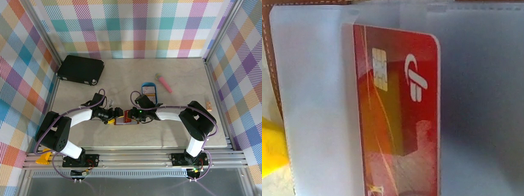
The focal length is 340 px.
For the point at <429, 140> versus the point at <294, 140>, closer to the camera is the point at <429, 140>.
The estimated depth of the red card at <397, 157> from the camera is 9 cm.
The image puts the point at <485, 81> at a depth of 9 cm.
